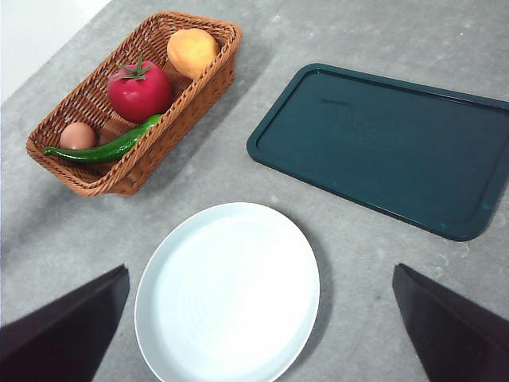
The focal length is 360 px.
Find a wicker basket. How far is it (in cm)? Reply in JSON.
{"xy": [85, 105], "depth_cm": 52.4}
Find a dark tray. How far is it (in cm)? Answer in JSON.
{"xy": [417, 153], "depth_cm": 36.8}
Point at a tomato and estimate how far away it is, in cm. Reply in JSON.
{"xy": [140, 87], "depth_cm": 45.7}
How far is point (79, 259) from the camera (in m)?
0.433
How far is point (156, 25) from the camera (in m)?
0.560
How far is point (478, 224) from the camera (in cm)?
31.3
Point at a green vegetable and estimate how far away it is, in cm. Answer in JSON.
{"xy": [114, 150], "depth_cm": 45.9}
